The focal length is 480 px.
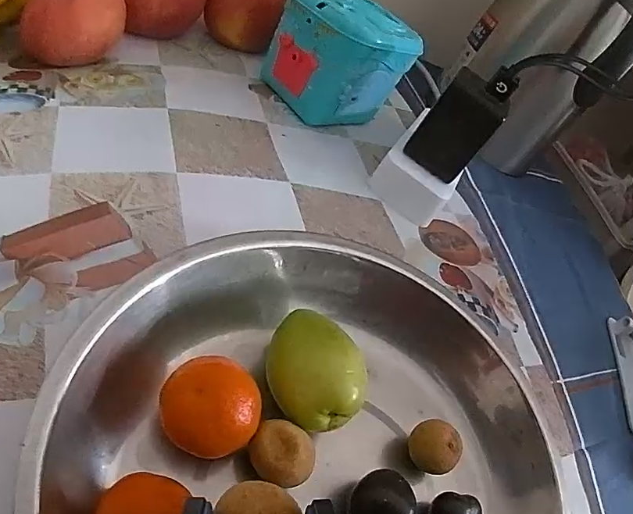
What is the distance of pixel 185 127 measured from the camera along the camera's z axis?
27.5 cm

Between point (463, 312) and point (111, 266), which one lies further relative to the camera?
point (463, 312)

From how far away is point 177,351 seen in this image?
0.180 m

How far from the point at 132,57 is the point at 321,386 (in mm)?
276

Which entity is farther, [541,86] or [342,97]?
[541,86]

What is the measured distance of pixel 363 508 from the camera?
16.1 centimetres

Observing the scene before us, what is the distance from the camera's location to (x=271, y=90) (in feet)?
1.130

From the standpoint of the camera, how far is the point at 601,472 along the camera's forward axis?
0.258 metres

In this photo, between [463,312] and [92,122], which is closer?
[463,312]

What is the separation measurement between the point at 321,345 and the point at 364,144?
0.682ft

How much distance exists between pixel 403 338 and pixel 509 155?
28.0cm

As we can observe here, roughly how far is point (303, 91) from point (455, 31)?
0.299m

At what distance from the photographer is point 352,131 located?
1.154ft

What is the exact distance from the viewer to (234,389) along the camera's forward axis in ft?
0.512

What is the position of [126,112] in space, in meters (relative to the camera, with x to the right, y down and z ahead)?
(-0.109, -0.093, 0.266)

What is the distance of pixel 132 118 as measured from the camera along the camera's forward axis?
26.4 centimetres

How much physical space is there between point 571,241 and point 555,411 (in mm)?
215

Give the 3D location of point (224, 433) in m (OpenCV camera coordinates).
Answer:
(-0.030, 0.059, 0.150)

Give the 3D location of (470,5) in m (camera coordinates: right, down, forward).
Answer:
(0.179, -0.299, 0.481)

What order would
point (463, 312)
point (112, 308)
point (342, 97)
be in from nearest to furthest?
point (112, 308) < point (463, 312) < point (342, 97)

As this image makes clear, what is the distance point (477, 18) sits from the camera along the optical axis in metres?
0.496

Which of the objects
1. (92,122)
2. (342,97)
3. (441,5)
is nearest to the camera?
(92,122)

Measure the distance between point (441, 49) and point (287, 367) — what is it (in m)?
0.482
